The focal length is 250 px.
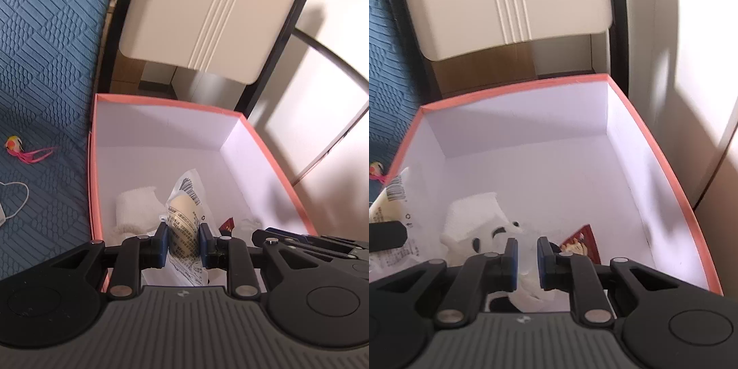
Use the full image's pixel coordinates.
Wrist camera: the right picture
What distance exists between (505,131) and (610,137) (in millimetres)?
175

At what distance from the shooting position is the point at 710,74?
29.2 cm

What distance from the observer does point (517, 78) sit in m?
0.812

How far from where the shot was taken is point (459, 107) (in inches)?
14.14

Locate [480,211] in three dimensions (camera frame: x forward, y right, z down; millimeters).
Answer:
(327, -97, 36)

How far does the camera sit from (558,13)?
305 millimetres

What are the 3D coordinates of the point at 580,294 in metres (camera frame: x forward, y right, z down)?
(0.068, 0.008, 0.032)

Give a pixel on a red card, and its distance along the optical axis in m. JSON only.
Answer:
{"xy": [584, 242], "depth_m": 0.276}

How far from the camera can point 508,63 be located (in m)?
0.768

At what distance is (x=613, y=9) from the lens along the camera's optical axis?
0.303m

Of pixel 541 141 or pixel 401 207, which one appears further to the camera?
pixel 541 141

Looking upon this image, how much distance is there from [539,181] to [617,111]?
0.155m

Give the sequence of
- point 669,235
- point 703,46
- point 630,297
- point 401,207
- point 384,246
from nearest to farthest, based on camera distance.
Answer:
point 630,297 → point 384,246 → point 401,207 → point 669,235 → point 703,46

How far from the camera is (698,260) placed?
17.2 cm

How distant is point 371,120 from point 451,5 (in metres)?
0.269

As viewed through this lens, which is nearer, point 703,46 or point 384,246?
point 384,246

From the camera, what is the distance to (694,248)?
0.589ft

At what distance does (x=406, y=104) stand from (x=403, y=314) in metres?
0.410
